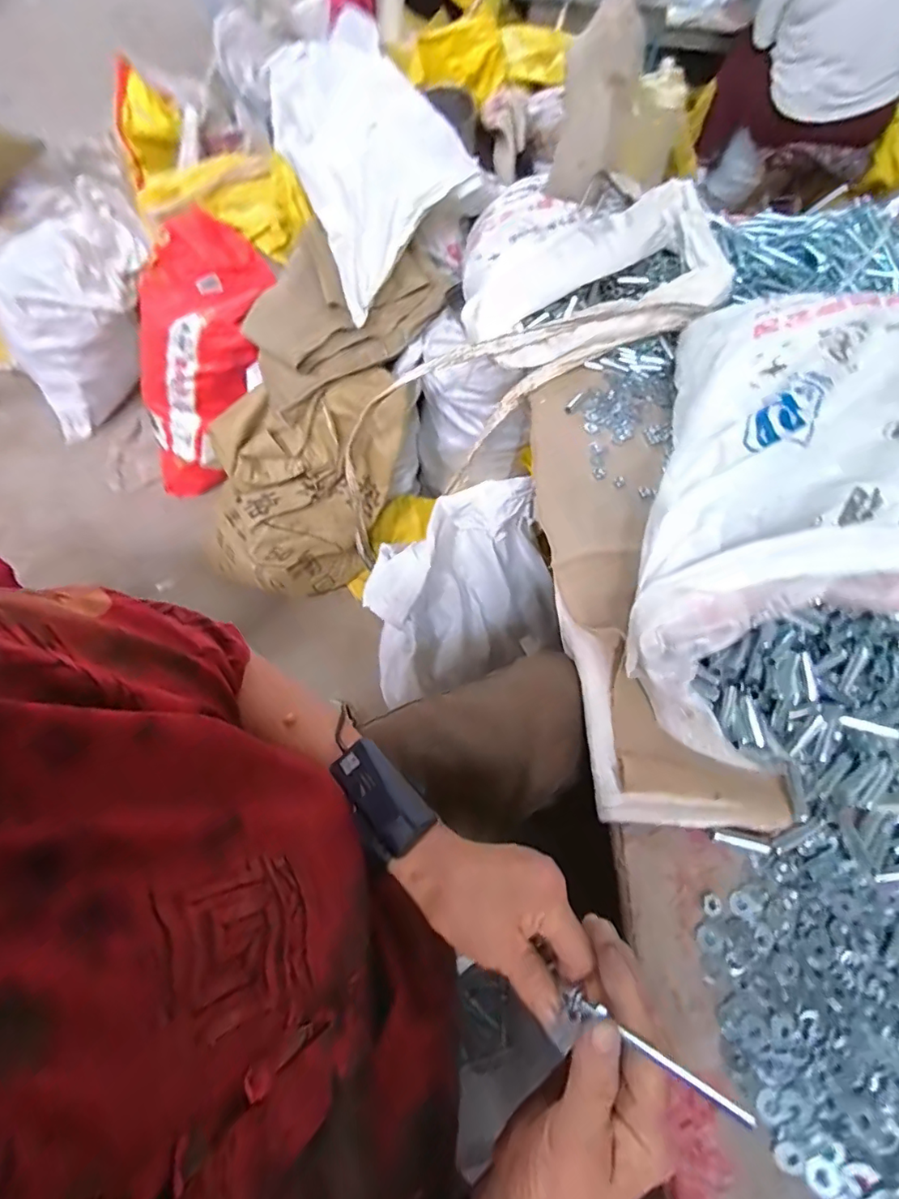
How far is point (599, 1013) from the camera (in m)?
0.275
